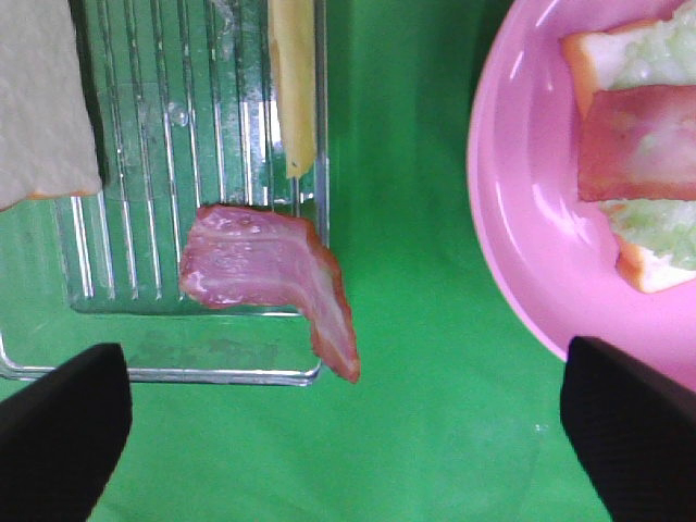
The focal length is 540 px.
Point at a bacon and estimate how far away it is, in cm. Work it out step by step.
Position in the image: (638, 129)
Edge pixels: (637, 87), (637, 198)
Span in pixels = 198 - 87 = 111 px
Actual span ≈ 4.1 cm
Depth = focal length · actual span / span in pixels = 540 · 4.1 / 111 = 19.9 cm
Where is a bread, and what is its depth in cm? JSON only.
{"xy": [47, 135], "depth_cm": 20.3}
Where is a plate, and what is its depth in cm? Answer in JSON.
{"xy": [549, 249], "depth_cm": 23.6}
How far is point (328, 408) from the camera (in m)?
0.268
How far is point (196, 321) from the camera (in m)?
0.257
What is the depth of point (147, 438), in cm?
27.5
